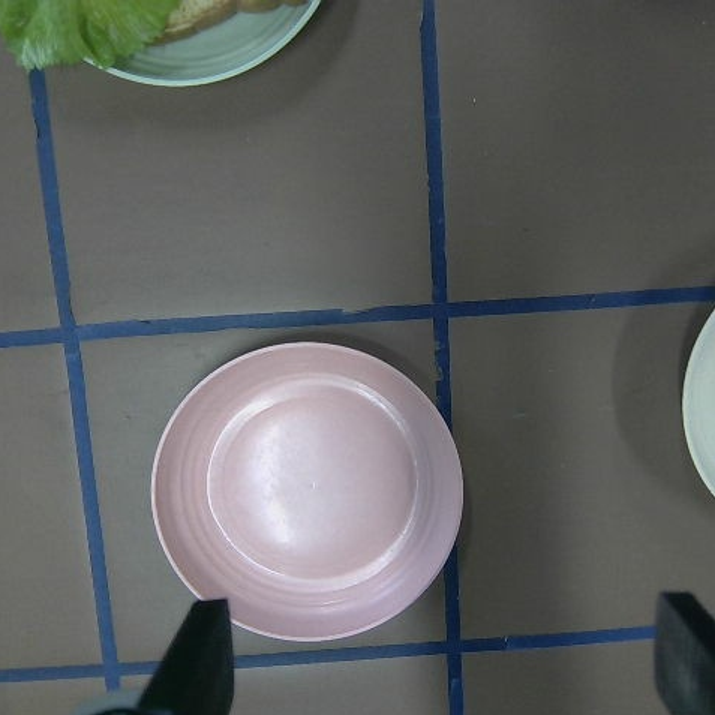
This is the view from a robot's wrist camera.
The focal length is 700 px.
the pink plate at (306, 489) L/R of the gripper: left
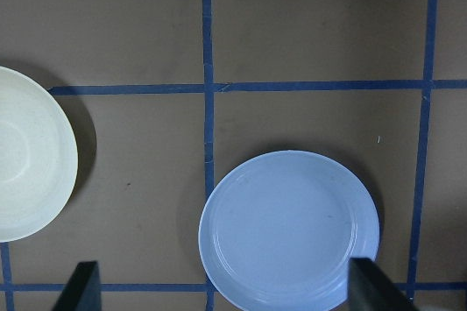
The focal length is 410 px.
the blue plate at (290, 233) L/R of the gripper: right
